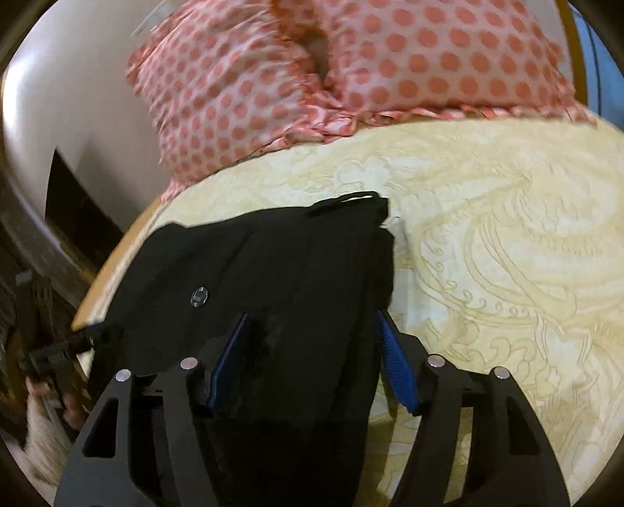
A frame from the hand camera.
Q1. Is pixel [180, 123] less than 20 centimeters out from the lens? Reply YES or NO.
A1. NO

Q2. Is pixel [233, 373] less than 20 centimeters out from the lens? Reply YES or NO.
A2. YES

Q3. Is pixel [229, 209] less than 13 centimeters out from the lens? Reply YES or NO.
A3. NO

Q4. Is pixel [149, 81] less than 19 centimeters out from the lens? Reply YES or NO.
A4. NO

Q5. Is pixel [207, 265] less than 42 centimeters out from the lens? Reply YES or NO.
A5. YES

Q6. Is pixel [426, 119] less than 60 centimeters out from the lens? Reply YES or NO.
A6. YES

